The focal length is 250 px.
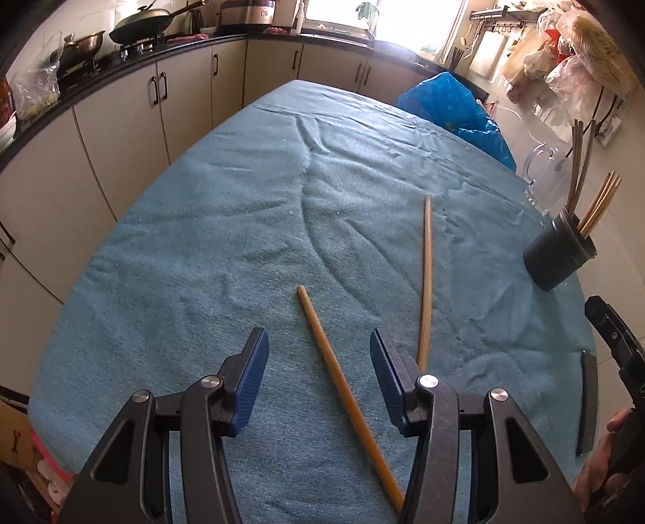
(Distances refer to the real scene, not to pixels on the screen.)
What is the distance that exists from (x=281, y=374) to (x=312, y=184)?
0.178 m

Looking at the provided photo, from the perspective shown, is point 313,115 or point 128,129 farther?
point 128,129

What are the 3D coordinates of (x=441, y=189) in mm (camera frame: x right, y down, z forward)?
(163, -108, 293)

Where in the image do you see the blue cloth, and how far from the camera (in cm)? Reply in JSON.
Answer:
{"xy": [182, 242], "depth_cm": 17.0}

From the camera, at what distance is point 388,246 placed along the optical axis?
213mm

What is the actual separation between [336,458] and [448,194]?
32.3cm

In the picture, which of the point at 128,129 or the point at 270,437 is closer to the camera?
the point at 270,437

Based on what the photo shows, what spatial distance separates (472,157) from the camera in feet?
1.354

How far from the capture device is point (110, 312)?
12.6 cm

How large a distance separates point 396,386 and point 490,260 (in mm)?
245

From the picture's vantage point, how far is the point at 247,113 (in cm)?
30.5

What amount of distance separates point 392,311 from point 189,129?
128.9 centimetres

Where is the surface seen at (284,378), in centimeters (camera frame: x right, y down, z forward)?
(-2.1, 6.5, 13.6)

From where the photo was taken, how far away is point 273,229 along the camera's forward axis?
195mm

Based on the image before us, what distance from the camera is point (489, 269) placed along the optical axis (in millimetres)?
231

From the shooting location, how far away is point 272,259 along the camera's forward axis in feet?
0.590

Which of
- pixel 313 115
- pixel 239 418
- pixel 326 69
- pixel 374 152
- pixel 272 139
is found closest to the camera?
pixel 239 418

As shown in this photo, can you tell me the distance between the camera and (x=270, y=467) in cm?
10.3
